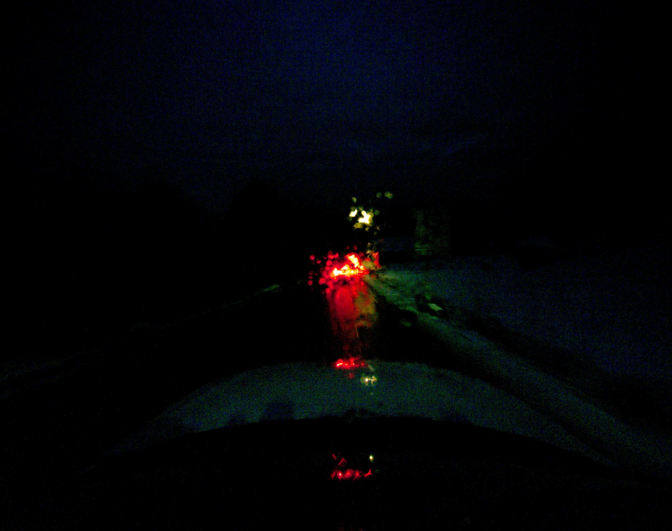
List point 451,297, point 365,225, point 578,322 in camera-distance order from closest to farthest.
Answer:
point 578,322 → point 451,297 → point 365,225

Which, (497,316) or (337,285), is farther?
(337,285)

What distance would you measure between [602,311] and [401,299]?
19.8 ft

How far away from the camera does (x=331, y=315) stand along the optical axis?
757 cm

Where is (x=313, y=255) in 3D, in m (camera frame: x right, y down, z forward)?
(-8.08, -2.39, 73.84)

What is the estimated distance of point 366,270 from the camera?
2697 cm

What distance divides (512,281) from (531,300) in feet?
18.5

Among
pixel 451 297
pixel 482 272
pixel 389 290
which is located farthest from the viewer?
pixel 482 272

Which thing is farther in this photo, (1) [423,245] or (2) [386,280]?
(2) [386,280]

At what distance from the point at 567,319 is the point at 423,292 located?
6.82 meters

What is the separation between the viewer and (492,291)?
12.1 m

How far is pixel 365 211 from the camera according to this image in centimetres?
2659

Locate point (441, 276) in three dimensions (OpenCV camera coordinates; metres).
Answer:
(8.49, 1.04, 21.25)

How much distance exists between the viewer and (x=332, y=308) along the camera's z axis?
8.70 metres

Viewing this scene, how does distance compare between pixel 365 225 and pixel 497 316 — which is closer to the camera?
pixel 497 316

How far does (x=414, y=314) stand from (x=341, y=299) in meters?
4.03

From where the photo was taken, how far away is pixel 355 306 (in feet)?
30.5

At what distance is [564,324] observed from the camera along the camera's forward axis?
21.5 feet

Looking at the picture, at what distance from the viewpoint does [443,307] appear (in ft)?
27.8

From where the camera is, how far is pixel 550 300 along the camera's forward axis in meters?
9.09

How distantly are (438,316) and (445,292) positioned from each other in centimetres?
635

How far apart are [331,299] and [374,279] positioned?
11.2 m

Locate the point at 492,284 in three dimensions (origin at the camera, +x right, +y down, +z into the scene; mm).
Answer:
(8611, 1141, 14209)
